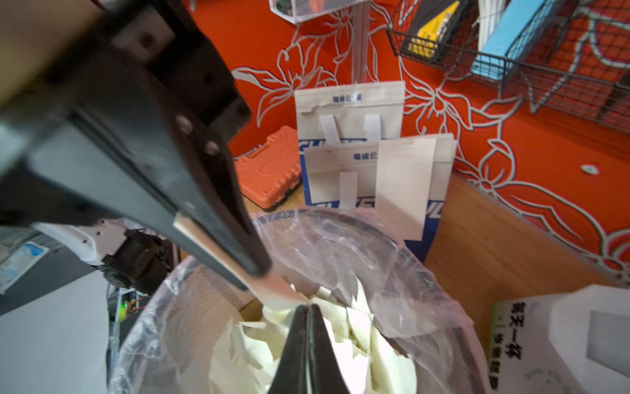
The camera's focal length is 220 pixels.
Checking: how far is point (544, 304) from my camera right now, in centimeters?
28.8 cm
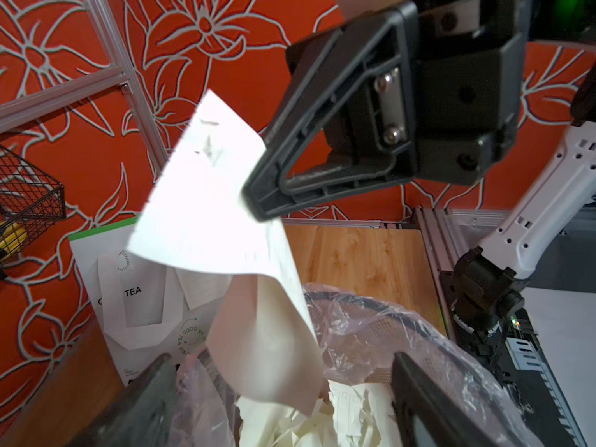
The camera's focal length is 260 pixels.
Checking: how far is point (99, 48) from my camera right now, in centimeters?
56.1 cm
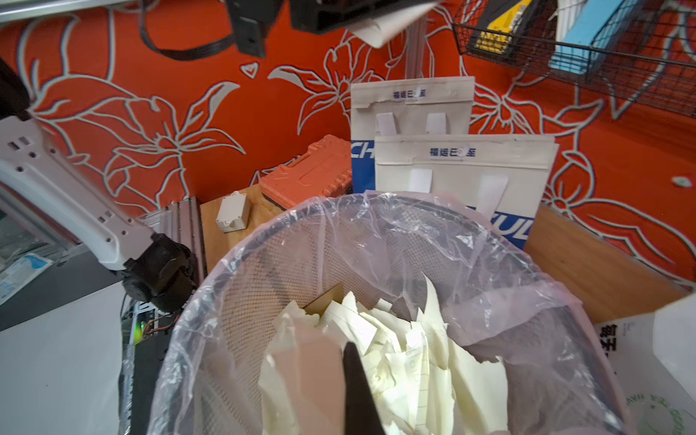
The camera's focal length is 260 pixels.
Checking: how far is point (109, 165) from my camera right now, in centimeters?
57.1 cm
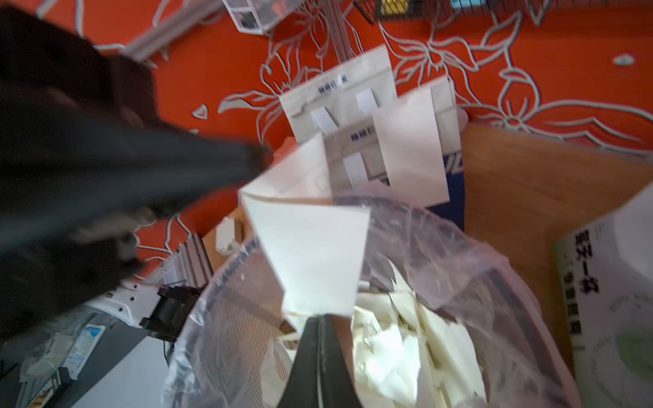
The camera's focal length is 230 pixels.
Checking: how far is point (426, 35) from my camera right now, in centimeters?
54.6 cm
